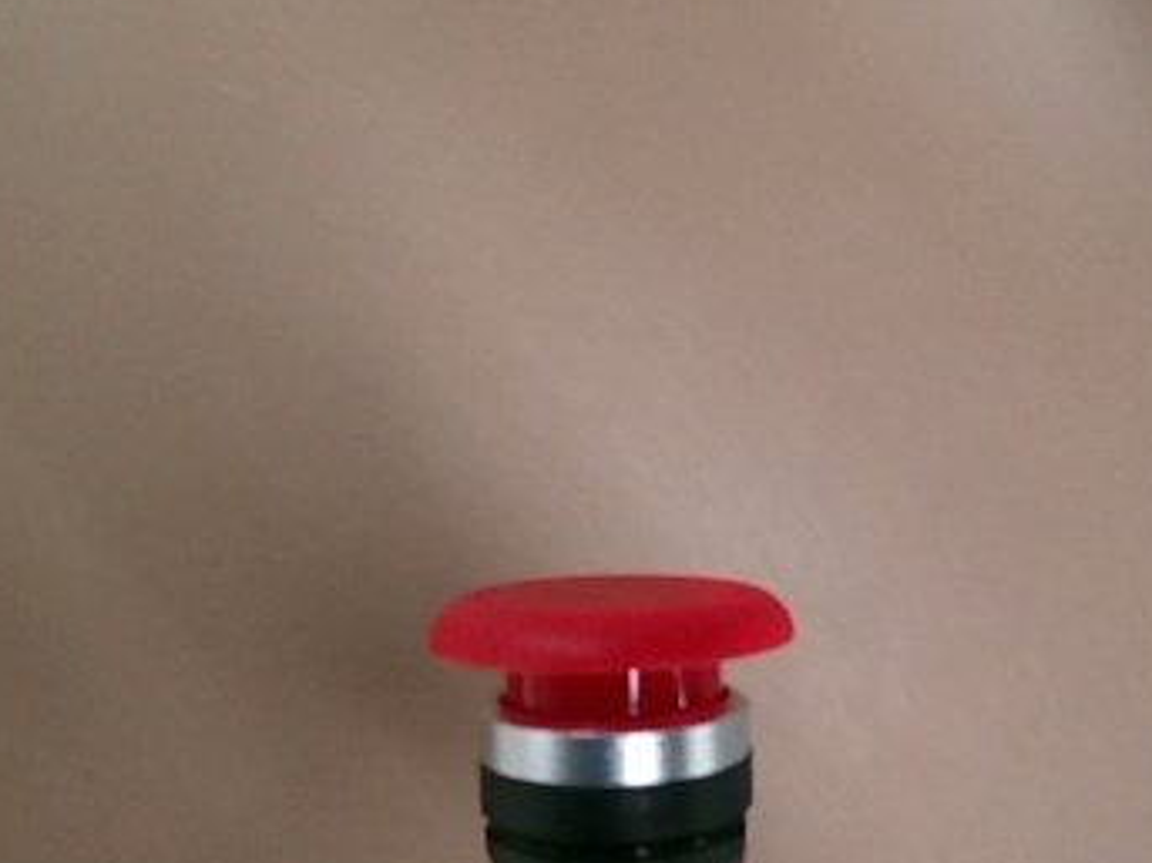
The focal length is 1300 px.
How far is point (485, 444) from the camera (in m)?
0.356
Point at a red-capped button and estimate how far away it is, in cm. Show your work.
Pixel: (596, 649)
Opposite edges: (434, 651), (757, 651)
Size in pixels = 757 - 434 = 323 px
True size: about 3.4 cm
Distance from the camera = focal length * true size / size in pixels = 1300 * 3.4 / 323 = 13.7 cm
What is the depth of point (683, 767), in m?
0.132
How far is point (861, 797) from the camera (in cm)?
37.0
